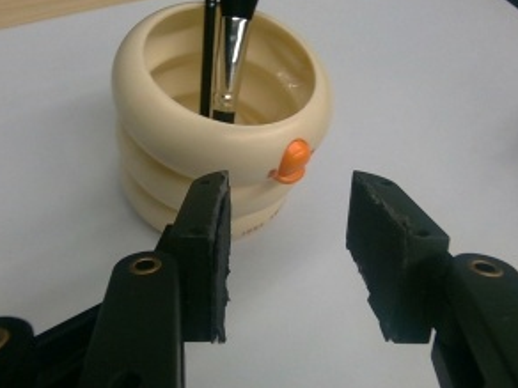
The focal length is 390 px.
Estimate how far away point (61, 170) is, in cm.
23.1
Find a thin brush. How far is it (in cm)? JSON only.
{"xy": [236, 18], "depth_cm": 17.8}
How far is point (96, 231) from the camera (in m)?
0.217
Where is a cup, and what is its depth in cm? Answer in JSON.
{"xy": [178, 146], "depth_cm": 15.2}
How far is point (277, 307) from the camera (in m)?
0.219
